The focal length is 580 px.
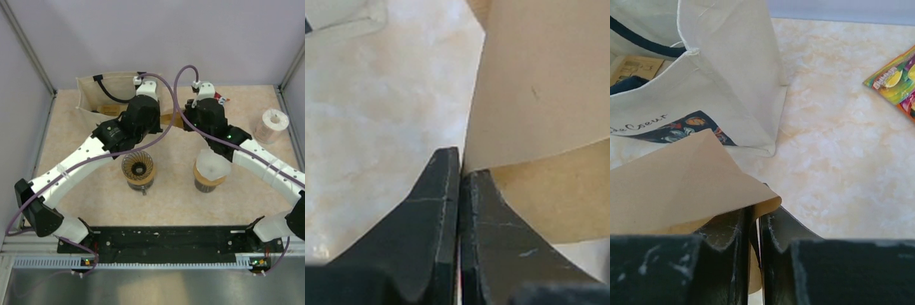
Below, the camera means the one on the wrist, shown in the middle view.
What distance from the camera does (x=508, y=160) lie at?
0.474 feet

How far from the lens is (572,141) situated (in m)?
0.147

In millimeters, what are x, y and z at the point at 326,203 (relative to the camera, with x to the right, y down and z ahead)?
(-94, 36, 421)

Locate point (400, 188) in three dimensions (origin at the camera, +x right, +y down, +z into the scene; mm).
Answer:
(-42, 26, 430)

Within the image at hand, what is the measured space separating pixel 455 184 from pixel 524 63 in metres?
0.055

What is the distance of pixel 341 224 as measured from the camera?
0.421m

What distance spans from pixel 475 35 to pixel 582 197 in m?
0.288

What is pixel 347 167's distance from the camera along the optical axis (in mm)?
425

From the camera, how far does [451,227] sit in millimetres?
97

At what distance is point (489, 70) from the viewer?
16.2 centimetres

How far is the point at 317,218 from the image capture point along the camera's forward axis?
0.418 meters

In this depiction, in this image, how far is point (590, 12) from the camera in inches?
6.65

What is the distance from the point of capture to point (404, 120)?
0.436 m

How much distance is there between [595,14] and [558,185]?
54mm

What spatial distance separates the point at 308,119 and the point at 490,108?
0.966ft

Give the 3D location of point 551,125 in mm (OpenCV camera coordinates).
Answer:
(24, -7, 150)
